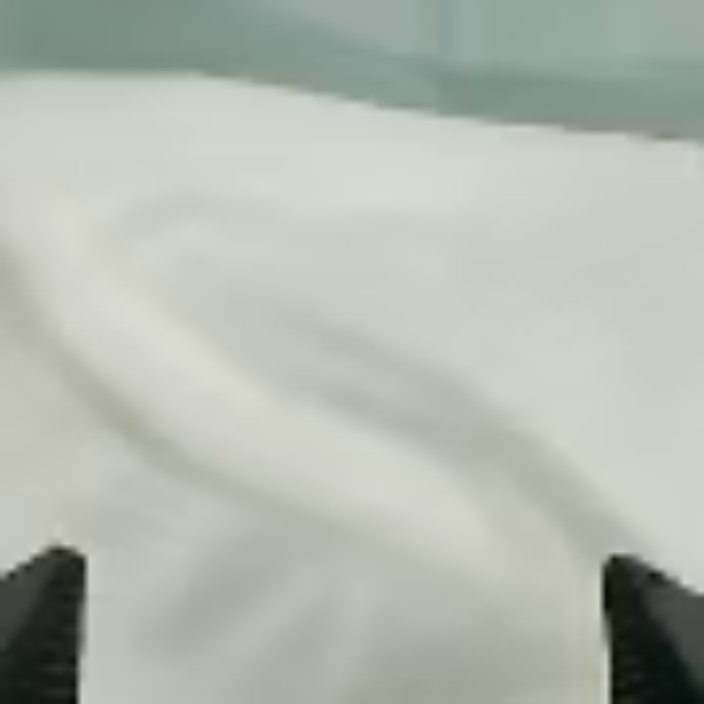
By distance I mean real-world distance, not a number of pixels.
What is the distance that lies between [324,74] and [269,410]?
0.06 meters

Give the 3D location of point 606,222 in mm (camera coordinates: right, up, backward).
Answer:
(48, 24, -354)

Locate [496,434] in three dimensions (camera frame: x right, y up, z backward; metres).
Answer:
(0.026, -0.015, -0.338)

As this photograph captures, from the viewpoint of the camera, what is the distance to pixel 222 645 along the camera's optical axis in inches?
12.14

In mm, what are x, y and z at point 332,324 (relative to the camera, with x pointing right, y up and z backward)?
(-3, 5, -323)

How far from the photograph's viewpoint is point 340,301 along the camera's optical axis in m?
0.32

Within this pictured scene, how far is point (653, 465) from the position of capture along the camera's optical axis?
0.36 m

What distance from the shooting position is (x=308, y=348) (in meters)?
0.32

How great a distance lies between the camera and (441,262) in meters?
0.34

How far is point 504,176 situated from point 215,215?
0.06 meters

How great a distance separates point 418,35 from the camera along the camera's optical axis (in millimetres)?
335

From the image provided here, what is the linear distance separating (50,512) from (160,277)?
1.66 inches

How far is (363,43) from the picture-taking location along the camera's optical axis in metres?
0.33

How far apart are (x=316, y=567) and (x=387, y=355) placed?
1.53 inches

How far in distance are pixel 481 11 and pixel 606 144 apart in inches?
1.41

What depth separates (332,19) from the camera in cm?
32.7

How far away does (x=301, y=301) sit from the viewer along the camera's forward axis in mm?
320

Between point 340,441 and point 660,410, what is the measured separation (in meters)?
0.07
